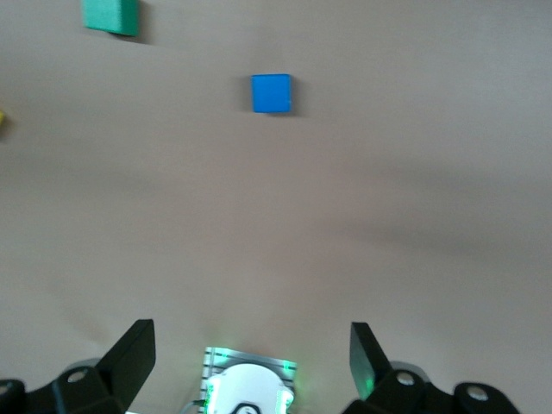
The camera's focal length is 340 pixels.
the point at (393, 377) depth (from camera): 10.5 cm
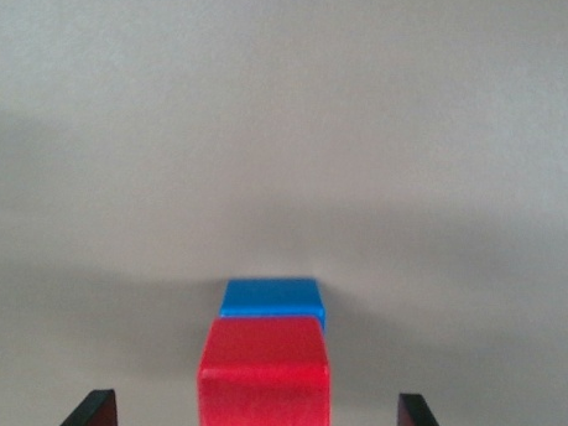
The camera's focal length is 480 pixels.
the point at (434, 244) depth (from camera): 26.6 cm
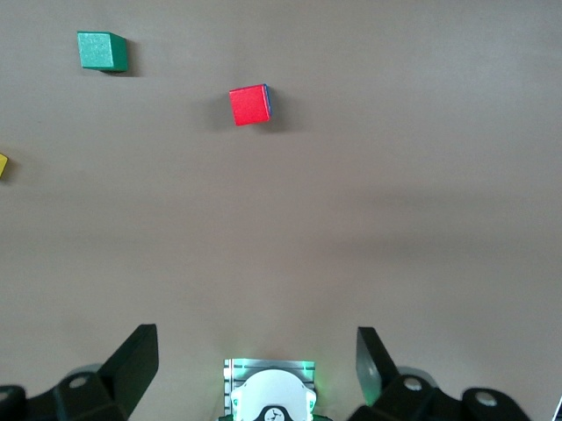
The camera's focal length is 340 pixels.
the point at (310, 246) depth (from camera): 64.6 cm
